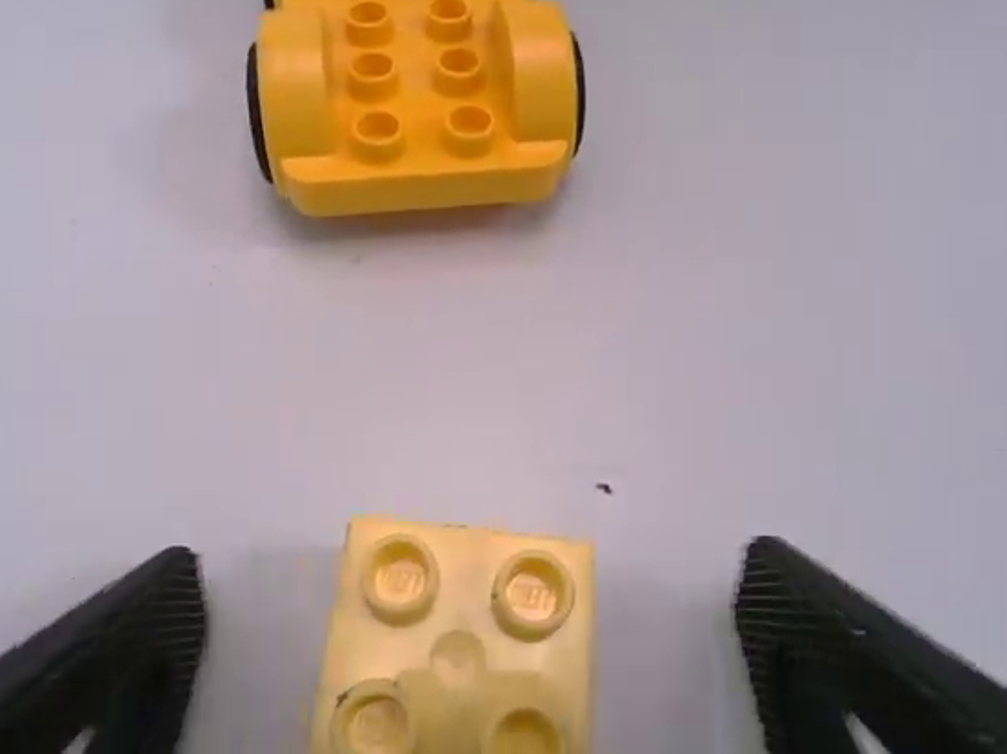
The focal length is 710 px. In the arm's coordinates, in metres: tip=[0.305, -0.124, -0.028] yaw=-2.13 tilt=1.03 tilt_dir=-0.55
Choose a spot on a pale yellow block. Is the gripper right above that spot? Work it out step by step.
Pale yellow block: pixel (457, 665)
Where the gripper would land: (471, 582)
Gap right in the image ≈ -0.001 m
Gap up in the image ≈ -0.011 m
Image right, in the arm's axes = (cos(yaw), sin(yaw)) = (cos(-2.13), sin(-2.13)) = (-0.531, -0.848)
Image up, in the arm's axes = (-sin(yaw), cos(yaw)) = (0.848, -0.531)
Move = gap right × image right + gap up × image up = -0.001 × (-0.531, -0.848) + (-0.011) × (0.848, -0.531) = (-0.009, 0.007) m
Target = tip + move = (0.305, -0.124) + (-0.009, 0.007) = (0.296, -0.117) m
Distance to move = √((-0.009)² + 0.007²) = 0.011 m
Lined up (within 0.02 m)? 0.011 < 0.02, so yes
